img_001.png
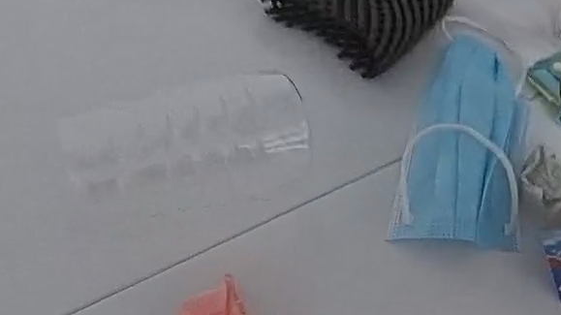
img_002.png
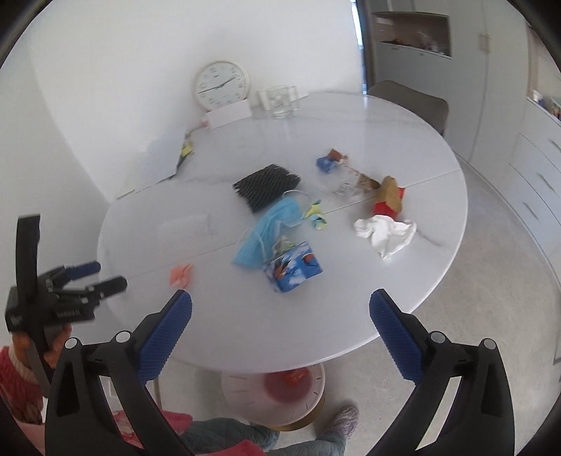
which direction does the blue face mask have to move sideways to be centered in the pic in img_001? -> Left
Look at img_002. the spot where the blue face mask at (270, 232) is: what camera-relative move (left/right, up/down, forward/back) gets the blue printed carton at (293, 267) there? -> 3.4 cm to the left, 4.9 cm up and 6.1 cm forward
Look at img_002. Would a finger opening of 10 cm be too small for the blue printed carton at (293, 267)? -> No
